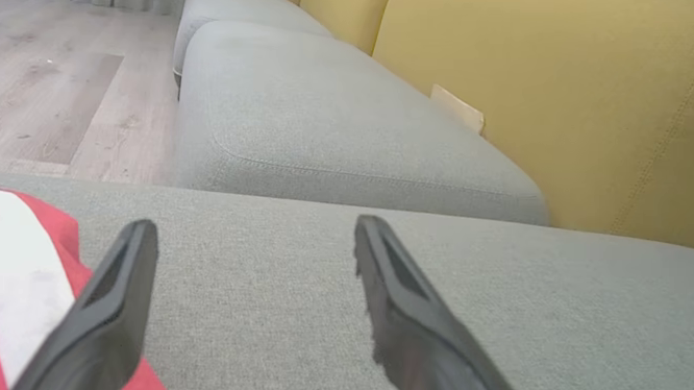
What depth would a depth sensor at the camera report for point (x=152, y=91)? Answer: I'd estimate 1.863 m.
Is point (x=356, y=362) less than 0.5 m from the camera? True or false? Answer: true
What's the 3D distance point (x=455, y=359) to point (x=42, y=388)? Answer: Looks like 0.056 m.
Depth reading at point (x=430, y=153)? Answer: Roughly 0.812 m.
What's the distance from my viewpoint to point (x=429, y=195)? Answer: Close to 0.758 m.
From this vantage point, how far off is point (x=430, y=37)? Answer: It's 1.380 m away.
